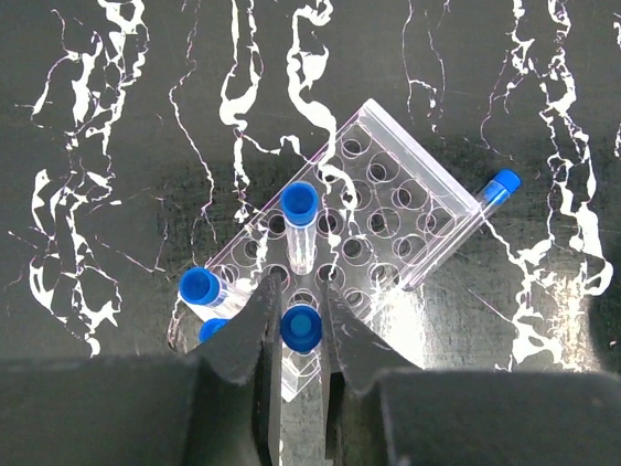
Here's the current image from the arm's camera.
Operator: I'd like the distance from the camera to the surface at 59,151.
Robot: Looking through the camera, the surface at 59,151 is about 0.243 m away.
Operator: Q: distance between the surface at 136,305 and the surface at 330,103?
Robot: The Euclidean distance from the surface at 136,305 to the surface at 330,103 measures 0.158 m.
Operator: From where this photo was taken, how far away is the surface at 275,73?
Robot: The camera is separated from the surface at 275,73 by 0.240 m.
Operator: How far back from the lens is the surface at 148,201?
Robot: The depth of the surface at 148,201 is 0.242 m.
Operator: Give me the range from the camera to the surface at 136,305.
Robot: Along the camera's viewing axis, the surface at 136,305 is 0.243 m out.
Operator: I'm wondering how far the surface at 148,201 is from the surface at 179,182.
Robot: A straight line from the surface at 179,182 to the surface at 148,201 would be 0.021 m long.
